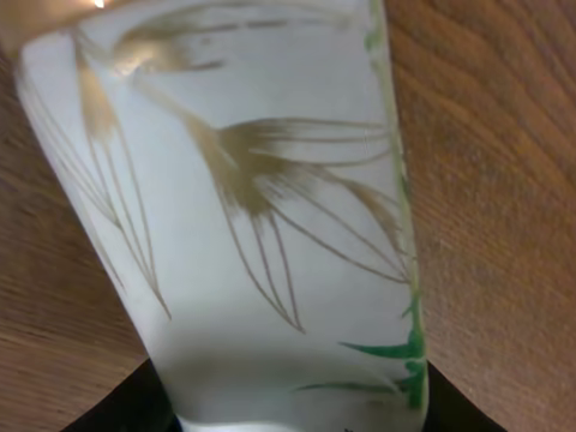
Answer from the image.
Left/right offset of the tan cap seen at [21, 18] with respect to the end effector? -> left: 4.9 centimeters
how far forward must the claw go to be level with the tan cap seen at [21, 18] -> roughly 0.9 centimeters
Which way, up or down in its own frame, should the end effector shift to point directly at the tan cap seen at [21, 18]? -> up
